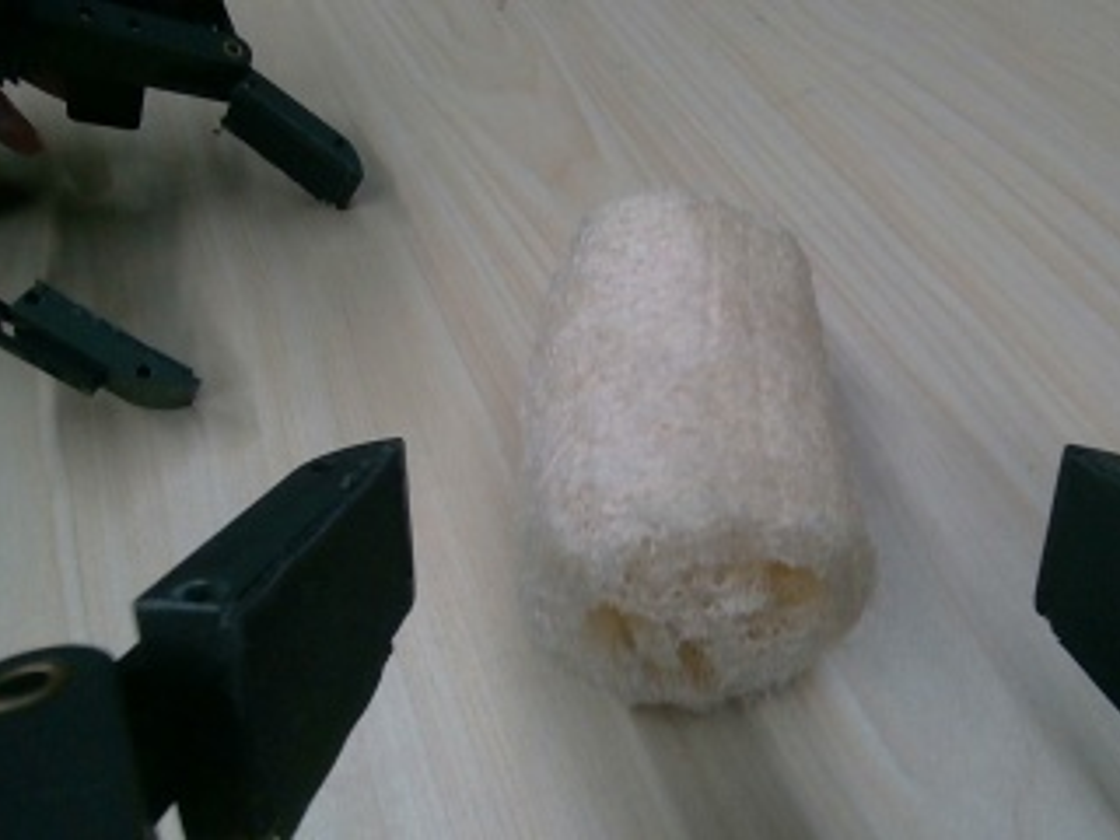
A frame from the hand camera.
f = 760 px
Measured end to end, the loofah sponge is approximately 0.100 m.
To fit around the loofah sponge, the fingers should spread 0.055 m.
